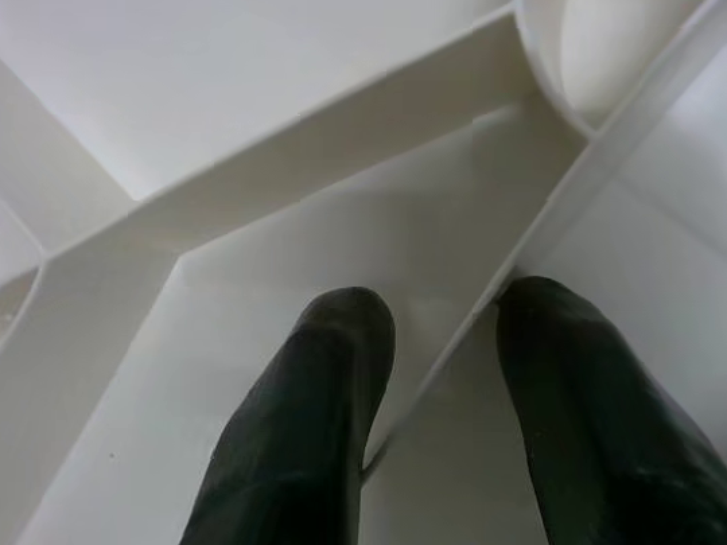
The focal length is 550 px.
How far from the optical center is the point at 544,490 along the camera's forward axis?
0.077 meters

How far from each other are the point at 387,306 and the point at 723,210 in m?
0.061

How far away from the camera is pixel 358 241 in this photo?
110mm

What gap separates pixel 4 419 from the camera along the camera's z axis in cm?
12.6

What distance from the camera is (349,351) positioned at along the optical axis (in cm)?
7.6

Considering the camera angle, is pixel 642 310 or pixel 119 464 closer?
pixel 642 310

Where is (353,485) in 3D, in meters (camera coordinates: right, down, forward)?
(-0.001, 0.025, 0.065)

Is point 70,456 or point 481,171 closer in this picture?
point 481,171

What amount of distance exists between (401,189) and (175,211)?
50 mm

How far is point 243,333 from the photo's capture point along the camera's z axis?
123 mm

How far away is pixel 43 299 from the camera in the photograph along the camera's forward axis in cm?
11.0

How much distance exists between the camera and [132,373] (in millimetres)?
136

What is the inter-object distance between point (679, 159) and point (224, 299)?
0.314ft

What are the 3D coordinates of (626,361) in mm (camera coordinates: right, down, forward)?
(36, 12, 72)

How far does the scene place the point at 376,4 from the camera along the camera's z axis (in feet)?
0.338

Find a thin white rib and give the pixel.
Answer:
[602,156]

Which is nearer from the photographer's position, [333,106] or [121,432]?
[333,106]

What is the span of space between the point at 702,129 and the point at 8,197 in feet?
0.426
